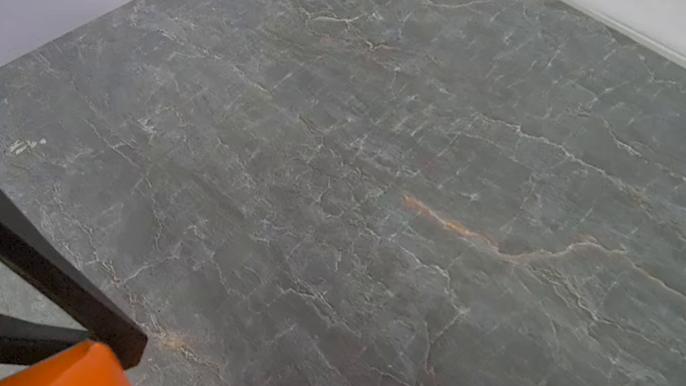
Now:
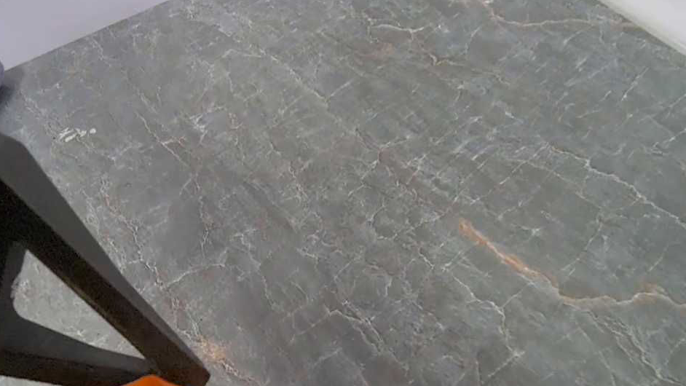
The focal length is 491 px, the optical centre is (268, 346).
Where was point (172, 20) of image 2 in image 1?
[116, 29]
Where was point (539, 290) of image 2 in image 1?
[480, 250]
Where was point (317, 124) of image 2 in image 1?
[262, 115]
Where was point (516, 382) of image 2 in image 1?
[463, 338]
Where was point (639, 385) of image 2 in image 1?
[577, 329]
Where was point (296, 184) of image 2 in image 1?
[245, 174]
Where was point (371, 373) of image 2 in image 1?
[326, 345]
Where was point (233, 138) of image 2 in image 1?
[181, 136]
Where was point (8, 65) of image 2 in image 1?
out of view
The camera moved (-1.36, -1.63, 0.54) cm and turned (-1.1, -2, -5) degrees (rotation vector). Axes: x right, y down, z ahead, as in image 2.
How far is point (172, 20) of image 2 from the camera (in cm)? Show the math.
Same point in image 1: (116, 29)
Lens distortion: small, but non-square pixels can throw off triangulation
Depth ~ 49.6 cm
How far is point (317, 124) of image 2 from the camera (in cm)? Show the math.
Same point in image 1: (262, 115)
Lens distortion: small, but non-square pixels can throw off triangulation
Depth ~ 37.2 cm
